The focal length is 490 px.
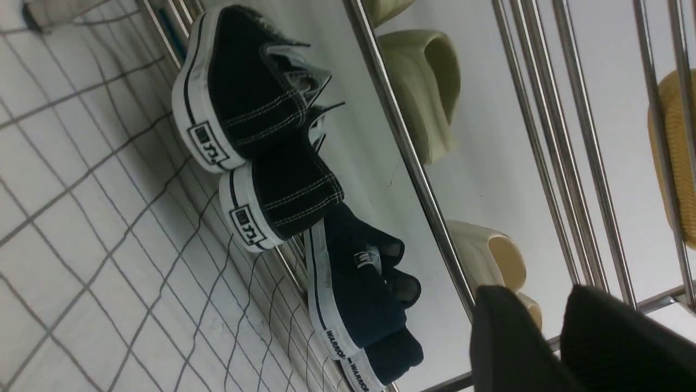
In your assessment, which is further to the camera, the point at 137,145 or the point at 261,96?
the point at 137,145

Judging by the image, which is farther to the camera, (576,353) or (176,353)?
(176,353)

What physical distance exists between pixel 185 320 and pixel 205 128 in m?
0.153

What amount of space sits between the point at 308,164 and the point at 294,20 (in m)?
0.433

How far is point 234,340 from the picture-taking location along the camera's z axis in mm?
447

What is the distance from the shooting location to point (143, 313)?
33.2 centimetres

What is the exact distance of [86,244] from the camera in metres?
0.305

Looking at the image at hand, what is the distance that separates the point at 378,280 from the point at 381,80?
172 millimetres

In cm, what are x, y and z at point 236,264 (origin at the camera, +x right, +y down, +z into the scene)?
(-11.9, 6.6, 51.7)

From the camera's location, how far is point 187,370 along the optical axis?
355 mm

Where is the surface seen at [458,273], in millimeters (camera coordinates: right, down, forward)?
(101, 67, 460)

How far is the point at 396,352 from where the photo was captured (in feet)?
1.517

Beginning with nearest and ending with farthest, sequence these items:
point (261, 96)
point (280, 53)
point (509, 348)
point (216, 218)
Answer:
point (509, 348) → point (261, 96) → point (280, 53) → point (216, 218)

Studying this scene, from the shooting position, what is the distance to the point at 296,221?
351 millimetres

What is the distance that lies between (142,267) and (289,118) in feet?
0.496

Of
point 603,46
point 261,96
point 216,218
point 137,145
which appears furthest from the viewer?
point 603,46

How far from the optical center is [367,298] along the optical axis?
426 mm

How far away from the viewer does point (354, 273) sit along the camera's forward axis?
0.446 m

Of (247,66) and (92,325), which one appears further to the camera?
(247,66)

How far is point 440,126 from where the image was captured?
427 millimetres

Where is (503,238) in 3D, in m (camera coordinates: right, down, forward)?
(0.169, 0.040, 0.543)

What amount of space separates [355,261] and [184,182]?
0.598 ft

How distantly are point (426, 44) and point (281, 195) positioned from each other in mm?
216
